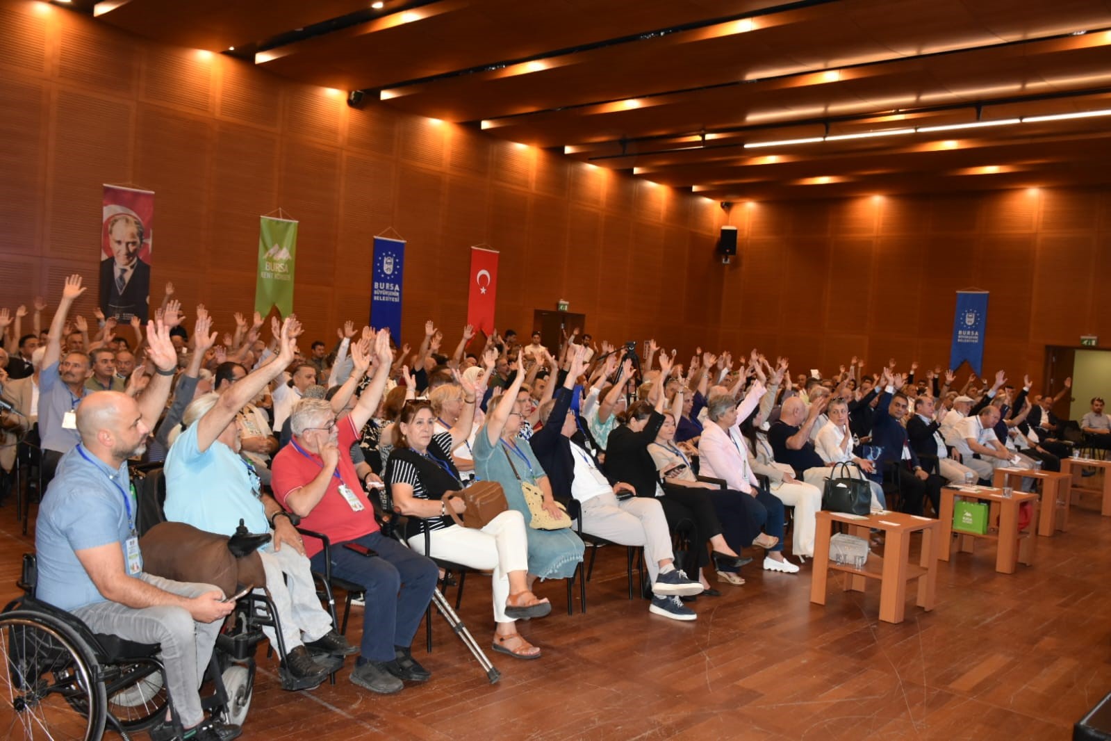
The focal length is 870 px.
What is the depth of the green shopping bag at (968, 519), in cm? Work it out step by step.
Edges: (952, 517), (988, 517)
True size ≈ 27.3 cm
Size in the image = 988 − 952 = 36 px
Distance from the camera = focal length × true size / size in the image = 870 × 27.3 / 36 = 659.8 cm
